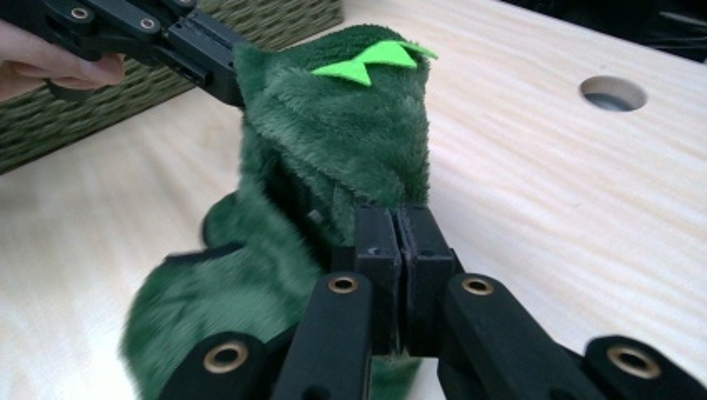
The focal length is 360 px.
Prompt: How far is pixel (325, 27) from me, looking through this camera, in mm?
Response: 417 mm

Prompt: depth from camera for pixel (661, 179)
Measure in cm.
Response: 24 cm

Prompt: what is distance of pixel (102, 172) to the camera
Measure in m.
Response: 0.30 m

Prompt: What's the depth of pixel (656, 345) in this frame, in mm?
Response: 182 mm

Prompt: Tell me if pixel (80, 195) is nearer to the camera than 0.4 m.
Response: yep

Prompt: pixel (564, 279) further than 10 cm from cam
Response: yep

